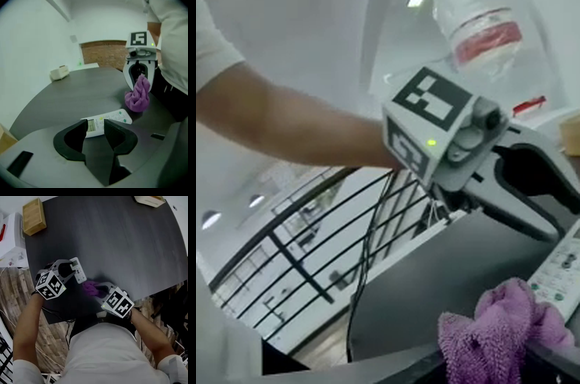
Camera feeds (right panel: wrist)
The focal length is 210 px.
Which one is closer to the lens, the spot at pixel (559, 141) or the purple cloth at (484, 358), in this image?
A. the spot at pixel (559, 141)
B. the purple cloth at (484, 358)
B
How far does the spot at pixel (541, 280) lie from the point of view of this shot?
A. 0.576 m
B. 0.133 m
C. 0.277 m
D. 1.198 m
B
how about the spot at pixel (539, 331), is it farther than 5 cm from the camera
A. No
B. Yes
B
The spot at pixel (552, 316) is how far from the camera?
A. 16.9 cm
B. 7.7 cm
B
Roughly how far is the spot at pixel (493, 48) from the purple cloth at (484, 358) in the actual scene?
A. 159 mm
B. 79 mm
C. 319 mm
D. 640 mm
D
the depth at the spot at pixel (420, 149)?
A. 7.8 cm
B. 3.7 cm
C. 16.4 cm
C
